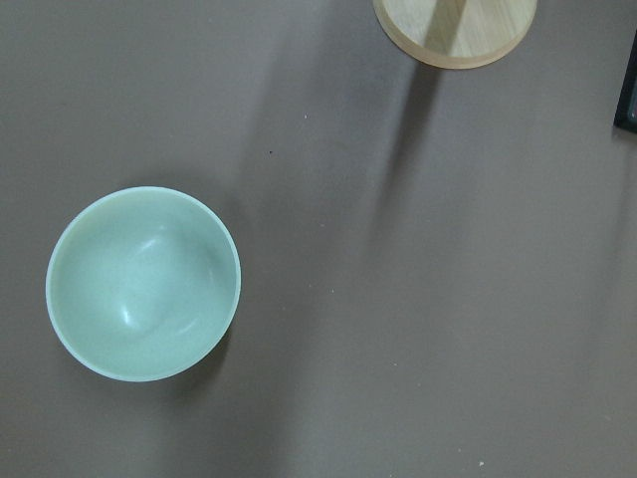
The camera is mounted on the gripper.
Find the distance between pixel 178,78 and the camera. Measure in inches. Looks like 16.3 in.
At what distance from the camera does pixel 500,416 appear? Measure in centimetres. It's roughly 37.0 cm from the lens.
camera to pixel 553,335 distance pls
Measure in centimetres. 38.3 cm from the camera.
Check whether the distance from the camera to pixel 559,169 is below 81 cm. yep
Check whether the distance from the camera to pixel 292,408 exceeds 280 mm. yep
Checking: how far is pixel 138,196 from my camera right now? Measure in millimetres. Estimated at 330 mm.
